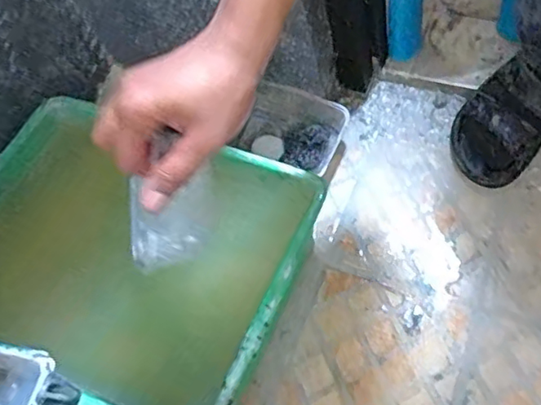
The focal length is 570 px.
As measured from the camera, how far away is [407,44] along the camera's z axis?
2.600 ft

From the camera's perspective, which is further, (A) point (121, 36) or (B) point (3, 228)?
(A) point (121, 36)

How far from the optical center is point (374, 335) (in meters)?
0.683

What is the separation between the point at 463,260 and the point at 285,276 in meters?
0.247

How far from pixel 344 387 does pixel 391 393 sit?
0.176 ft

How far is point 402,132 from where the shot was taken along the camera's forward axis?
0.800 metres

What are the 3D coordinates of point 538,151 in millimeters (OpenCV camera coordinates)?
(370, -70, 735)

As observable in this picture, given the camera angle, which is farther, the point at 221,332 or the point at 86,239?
the point at 86,239

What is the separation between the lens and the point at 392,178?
0.772 metres

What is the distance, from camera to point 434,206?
73.9 cm

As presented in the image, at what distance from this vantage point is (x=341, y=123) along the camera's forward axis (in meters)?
0.785

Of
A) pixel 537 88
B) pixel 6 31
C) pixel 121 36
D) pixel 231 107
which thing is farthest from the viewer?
pixel 121 36

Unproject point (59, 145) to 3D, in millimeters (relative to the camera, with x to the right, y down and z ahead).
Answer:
(-255, -73, 777)

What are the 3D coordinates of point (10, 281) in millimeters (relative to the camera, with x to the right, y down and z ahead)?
(-287, 88, 729)

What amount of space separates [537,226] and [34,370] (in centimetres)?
56.9

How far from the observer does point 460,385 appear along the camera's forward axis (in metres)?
0.636

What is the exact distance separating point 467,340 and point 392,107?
0.348 m

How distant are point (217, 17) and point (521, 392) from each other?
508 mm

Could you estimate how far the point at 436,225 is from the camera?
0.725m

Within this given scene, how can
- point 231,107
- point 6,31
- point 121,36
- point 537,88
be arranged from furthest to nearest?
1. point 121,36
2. point 6,31
3. point 537,88
4. point 231,107

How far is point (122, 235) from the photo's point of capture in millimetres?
771

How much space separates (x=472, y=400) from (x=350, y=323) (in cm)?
16.6

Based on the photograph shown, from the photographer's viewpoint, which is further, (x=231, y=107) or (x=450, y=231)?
(x=450, y=231)
